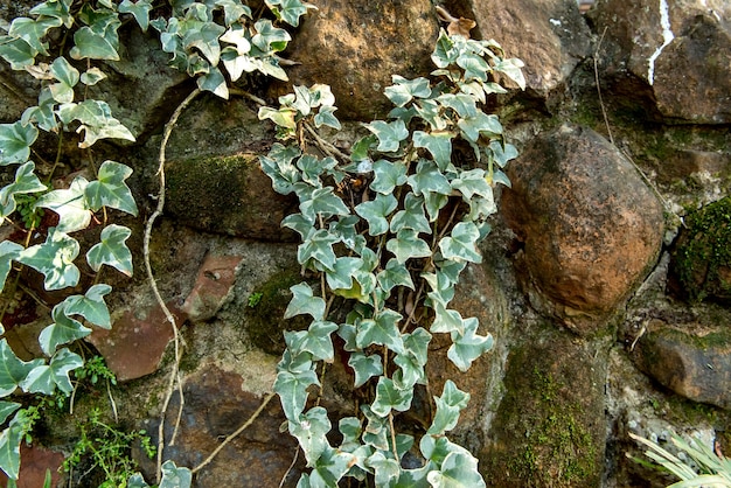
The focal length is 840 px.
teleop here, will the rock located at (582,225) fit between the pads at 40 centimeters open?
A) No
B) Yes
B
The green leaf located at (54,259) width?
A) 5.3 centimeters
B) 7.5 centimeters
A
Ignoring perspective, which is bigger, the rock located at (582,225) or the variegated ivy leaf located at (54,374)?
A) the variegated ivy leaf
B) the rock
B
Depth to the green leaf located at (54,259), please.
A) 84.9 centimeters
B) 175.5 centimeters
A
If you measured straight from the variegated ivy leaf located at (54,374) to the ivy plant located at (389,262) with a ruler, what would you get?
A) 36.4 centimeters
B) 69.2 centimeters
A
